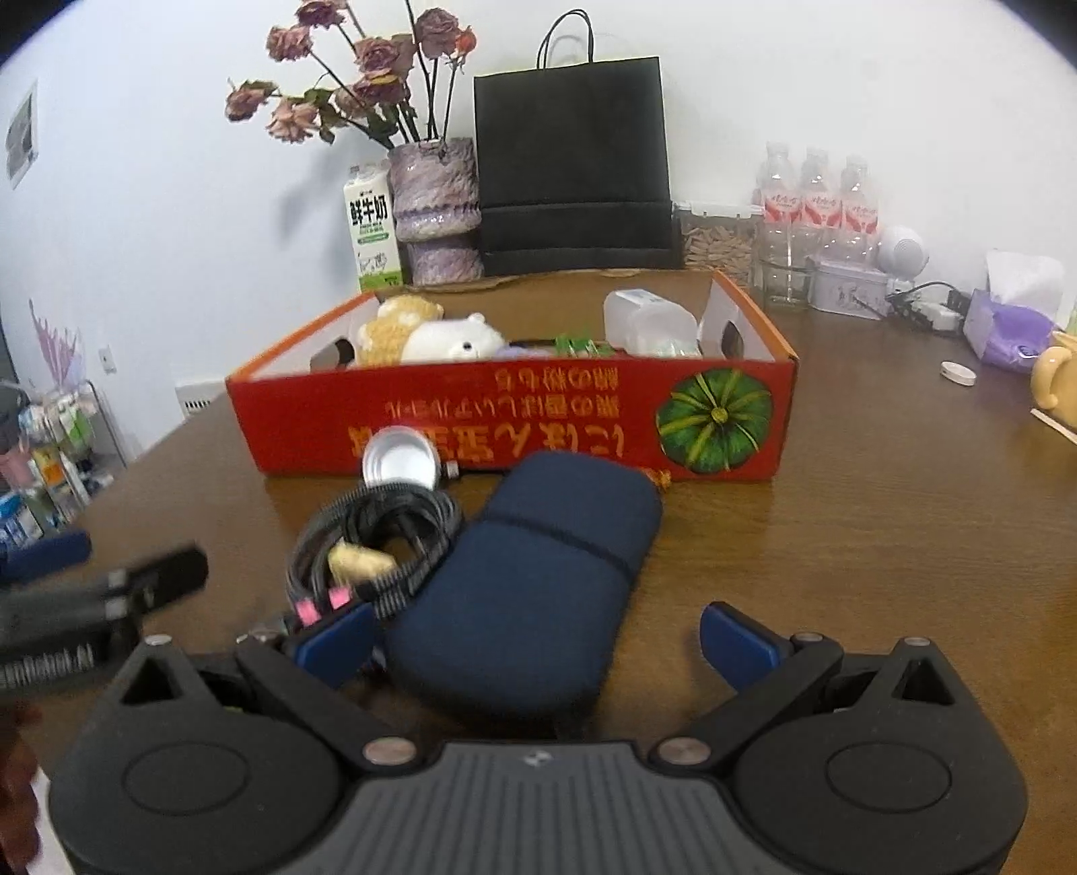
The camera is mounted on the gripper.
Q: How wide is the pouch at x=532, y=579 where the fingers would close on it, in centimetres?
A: Approx. 6.7 centimetres.
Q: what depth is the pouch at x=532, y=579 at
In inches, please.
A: Approx. 6.7 inches.
